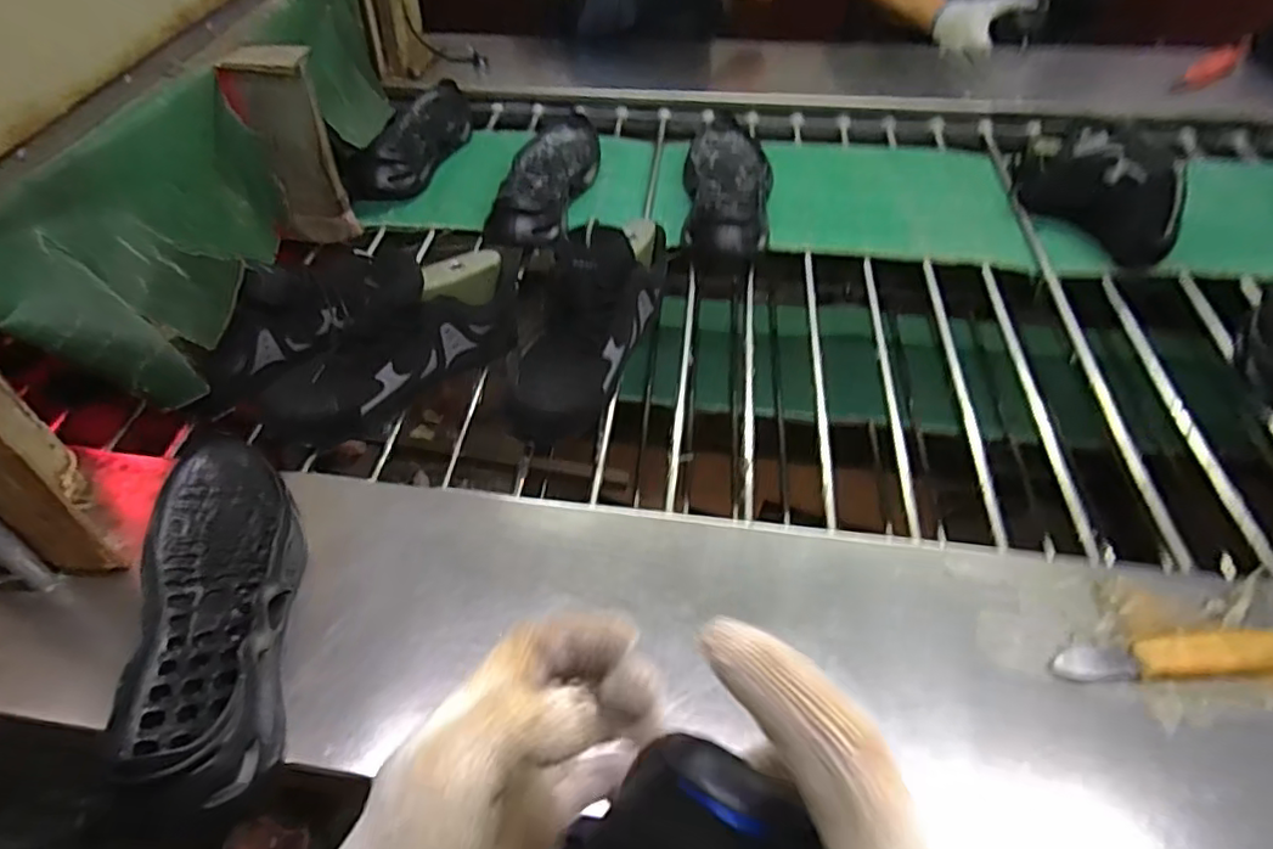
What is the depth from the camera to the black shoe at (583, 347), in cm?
69.1
